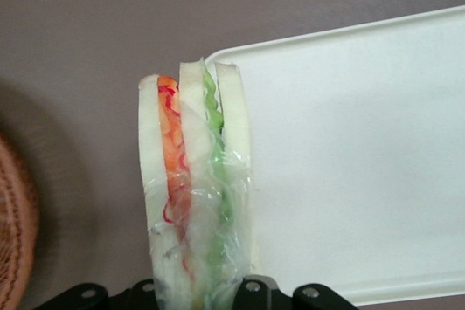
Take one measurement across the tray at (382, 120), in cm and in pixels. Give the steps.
Actual size ≈ 26.8 cm
Edges: (359, 25), (409, 298)
Size in the image = √((409 - 359)² + (298 - 25)²) = 278 px
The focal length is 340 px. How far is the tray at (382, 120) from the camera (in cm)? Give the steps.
Depth = focal length × actual size / size in the image = 340 × 26.8 / 278 = 32.8 cm
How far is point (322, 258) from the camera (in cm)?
33.5
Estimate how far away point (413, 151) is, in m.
0.319
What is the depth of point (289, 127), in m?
0.324
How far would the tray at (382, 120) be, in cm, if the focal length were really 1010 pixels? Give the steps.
Depth = focal length × actual size / size in the image = 1010 × 26.8 / 278 = 97.4 cm
